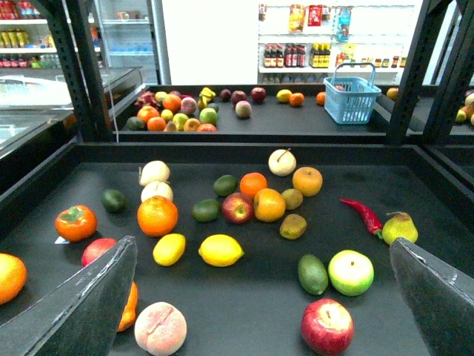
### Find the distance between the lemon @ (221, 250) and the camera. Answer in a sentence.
The lemon @ (221, 250) is at a depth of 24.6 inches.

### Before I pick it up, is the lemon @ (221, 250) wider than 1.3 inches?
Yes

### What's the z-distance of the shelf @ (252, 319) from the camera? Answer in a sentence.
The range from the camera to the shelf @ (252, 319) is 21.0 inches.

